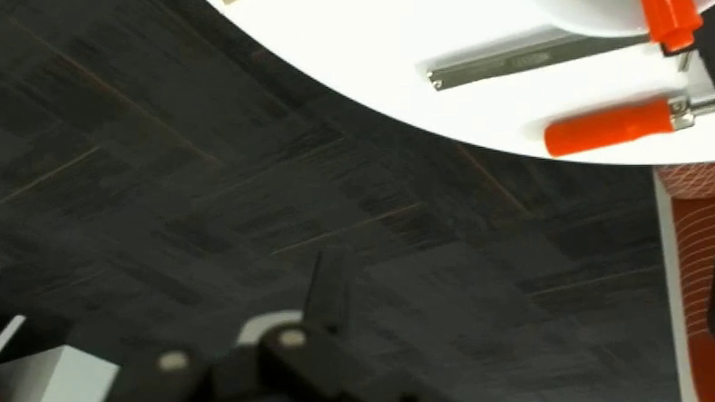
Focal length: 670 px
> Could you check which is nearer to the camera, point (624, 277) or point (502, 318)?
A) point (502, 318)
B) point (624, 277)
B
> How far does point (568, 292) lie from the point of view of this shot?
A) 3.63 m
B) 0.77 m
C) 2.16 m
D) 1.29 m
C
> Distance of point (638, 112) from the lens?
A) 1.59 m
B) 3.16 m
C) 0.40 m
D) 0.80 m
C
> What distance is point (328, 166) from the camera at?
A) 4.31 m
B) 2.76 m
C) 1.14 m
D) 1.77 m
D
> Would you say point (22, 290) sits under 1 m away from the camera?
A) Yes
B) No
B
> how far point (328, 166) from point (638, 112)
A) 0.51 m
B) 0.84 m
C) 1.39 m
C
